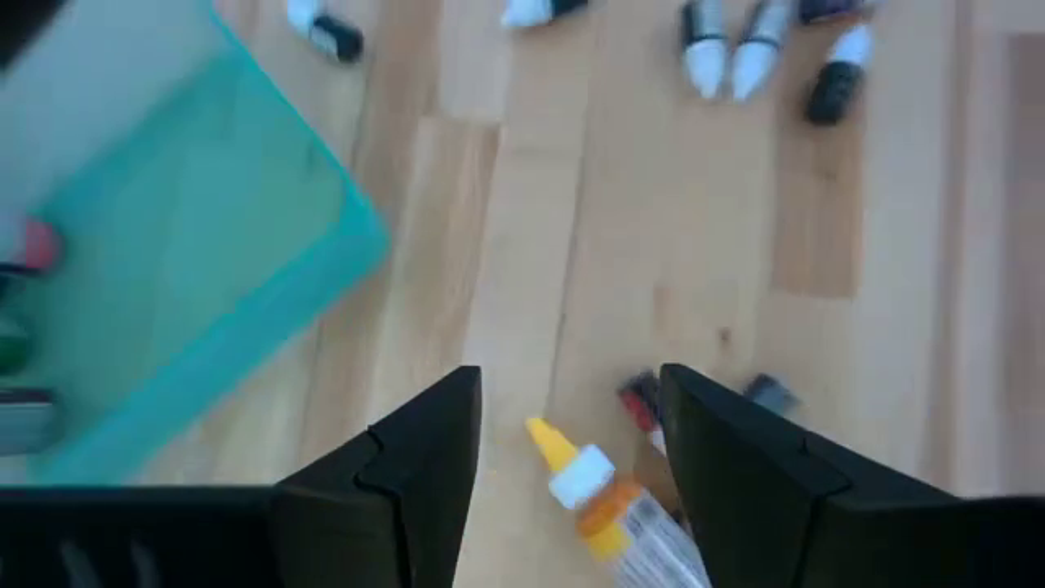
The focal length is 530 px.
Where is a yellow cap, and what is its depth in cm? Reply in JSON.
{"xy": [557, 448], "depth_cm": 22.6}
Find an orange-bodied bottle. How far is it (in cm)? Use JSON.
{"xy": [629, 531], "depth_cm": 20.7}
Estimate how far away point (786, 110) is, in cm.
25.8
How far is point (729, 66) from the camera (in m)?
0.264
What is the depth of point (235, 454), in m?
0.266
